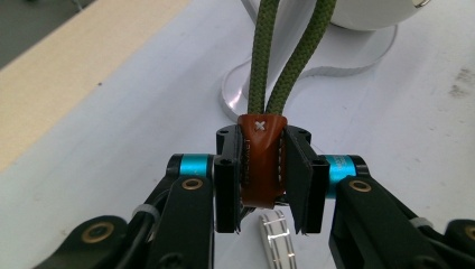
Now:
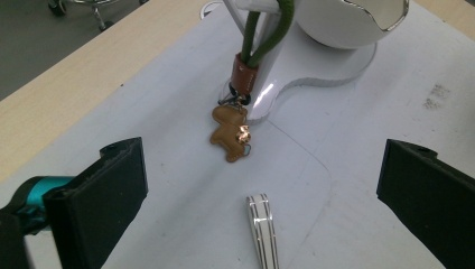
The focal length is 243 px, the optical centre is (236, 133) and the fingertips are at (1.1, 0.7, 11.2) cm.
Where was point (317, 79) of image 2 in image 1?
[333, 67]
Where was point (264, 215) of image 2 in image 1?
[281, 232]
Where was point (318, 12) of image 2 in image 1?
out of view
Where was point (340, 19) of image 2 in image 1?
out of view
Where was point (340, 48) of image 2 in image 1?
[358, 31]
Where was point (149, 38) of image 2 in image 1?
[130, 24]
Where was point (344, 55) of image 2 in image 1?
[361, 38]
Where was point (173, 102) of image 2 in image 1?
[164, 103]
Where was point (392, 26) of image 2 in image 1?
[426, 1]
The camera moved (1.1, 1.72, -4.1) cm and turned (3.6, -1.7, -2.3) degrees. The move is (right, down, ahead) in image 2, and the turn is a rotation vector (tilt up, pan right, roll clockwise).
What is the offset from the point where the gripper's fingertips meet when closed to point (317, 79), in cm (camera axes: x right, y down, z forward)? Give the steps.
In image 1: (333, 67)
Lens distortion: small
With the camera's turn undone = (333, 67) rotated by (-3.6, 1.7, 2.3) degrees = (342, 86)
Shift in x = 342 − 317 = 25 px
Pixels from centre = 342 − 236 = 106 px
Depth = (focal length × move right − pixels from centre × move ahead) ÷ shift = (243 × 1.1 − 106 × (-4.1)) ÷ 25 = (267.3 − (-434.6)) ÷ 25 = 701.9 ÷ 25 = 28.1 cm
Right of the camera ≈ 9.4 cm
Down from the camera ≈ -6.4 cm
From the fingertips = (right, down, depth) − fingertips = (9.4, -6.4, 28.1) − (1.1, 0.7, 11.2) = (8.3, -7.1, 16.9) cm
Between the fingers? no
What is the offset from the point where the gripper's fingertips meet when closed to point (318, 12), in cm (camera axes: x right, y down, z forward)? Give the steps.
In image 1: out of view, so can't triangulate
Depth by eye ≈ 23.9 cm
Right of the camera ≈ 8.2 cm
Down from the camera ≈ -12.0 cm
From the fingertips = (right, down, depth) − fingertips = (8.2, -12.0, 23.9) − (1.1, 0.7, 11.2) = (7.1, -12.7, 12.7) cm
Between the fingers? no
